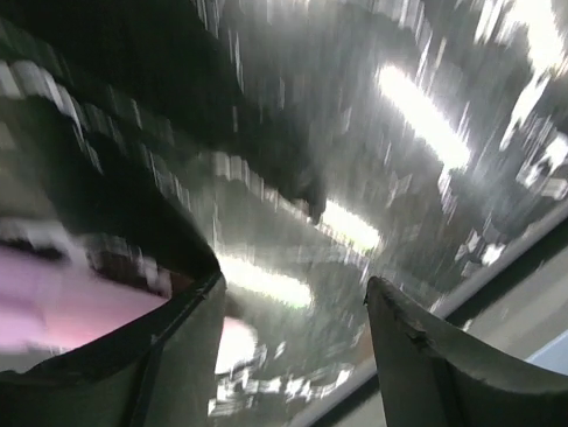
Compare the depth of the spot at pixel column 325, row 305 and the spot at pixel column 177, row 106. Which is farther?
spot at pixel column 325, row 305
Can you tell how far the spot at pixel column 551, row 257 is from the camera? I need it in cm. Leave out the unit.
23.8
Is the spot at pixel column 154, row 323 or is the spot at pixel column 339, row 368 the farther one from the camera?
spot at pixel column 339, row 368
